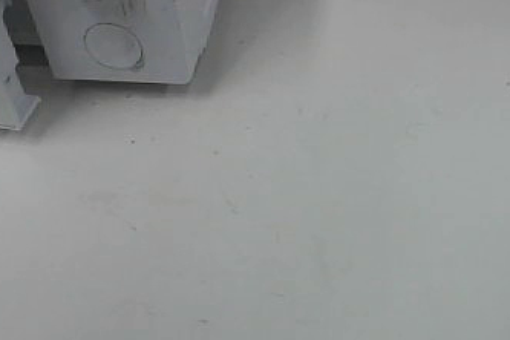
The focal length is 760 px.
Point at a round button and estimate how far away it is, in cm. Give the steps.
Pixel: (112, 45)
Edges: (85, 45), (140, 45)
Size in pixels = 140 − 85 = 55 px
Physical size ≈ 3.5 cm
Depth = focal length × physical size / size in pixels = 760 × 3.5 / 55 = 48.4 cm
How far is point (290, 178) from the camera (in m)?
0.489
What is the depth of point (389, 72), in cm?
56.1
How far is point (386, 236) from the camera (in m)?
0.460
